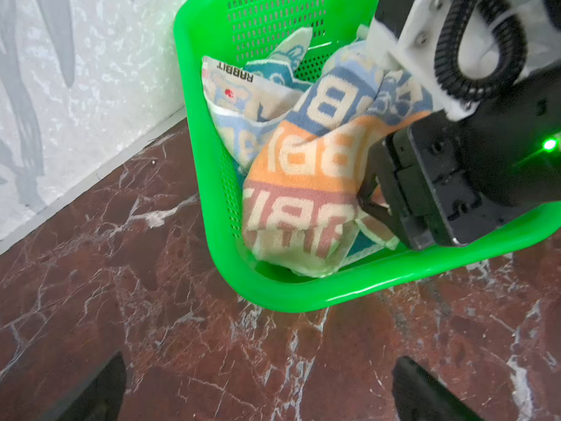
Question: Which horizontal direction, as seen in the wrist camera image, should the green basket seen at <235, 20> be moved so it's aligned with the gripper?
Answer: right

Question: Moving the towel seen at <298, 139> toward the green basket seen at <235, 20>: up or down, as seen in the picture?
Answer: up

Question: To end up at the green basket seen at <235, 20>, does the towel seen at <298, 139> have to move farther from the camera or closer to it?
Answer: farther

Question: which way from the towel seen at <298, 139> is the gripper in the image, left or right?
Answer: left

